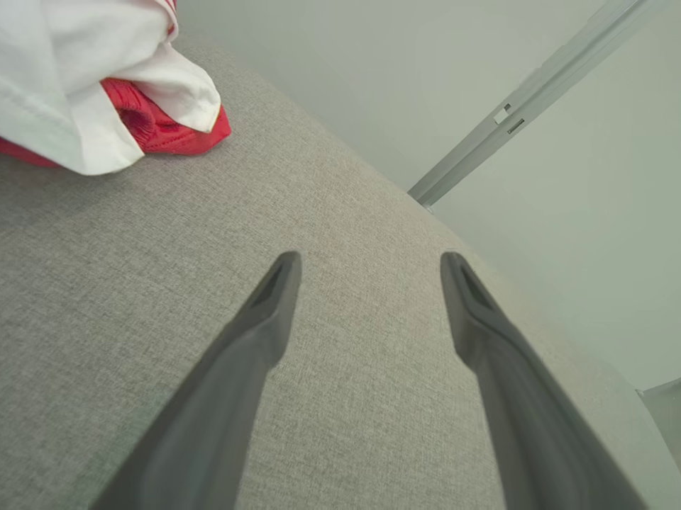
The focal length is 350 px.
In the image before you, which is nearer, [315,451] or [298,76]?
[315,451]

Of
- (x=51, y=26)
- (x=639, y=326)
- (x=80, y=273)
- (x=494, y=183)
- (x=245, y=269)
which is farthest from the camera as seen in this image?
(x=639, y=326)

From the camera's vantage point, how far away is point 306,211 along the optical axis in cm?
25.7

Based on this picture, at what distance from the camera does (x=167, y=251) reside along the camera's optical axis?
17.6 cm

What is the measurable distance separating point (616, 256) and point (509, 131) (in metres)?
0.403

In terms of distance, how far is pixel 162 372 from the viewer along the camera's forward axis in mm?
148

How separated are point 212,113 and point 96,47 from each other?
0.070 m

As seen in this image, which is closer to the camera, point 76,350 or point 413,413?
point 76,350

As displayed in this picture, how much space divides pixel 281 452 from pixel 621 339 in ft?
3.480

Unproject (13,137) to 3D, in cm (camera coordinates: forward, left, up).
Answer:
(11.2, 10.6, 3.8)

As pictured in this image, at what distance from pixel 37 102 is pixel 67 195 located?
0.058 m

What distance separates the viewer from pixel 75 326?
13.8cm

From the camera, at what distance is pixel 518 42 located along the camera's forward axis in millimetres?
499

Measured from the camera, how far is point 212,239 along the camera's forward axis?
19.5 cm

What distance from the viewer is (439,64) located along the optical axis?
1.760 ft

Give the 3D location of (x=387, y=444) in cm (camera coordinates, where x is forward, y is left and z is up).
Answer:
(19.2, -2.6, -10.5)

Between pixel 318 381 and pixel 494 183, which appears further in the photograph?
pixel 494 183

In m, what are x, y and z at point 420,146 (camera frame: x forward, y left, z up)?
(0.630, -0.148, 0.200)

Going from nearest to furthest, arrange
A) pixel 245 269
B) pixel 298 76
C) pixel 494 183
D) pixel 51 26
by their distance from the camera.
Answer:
1. pixel 51 26
2. pixel 245 269
3. pixel 298 76
4. pixel 494 183

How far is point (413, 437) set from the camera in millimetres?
205

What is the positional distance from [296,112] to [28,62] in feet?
0.786

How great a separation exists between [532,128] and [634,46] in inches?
7.17

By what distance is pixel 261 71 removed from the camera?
58.2 centimetres
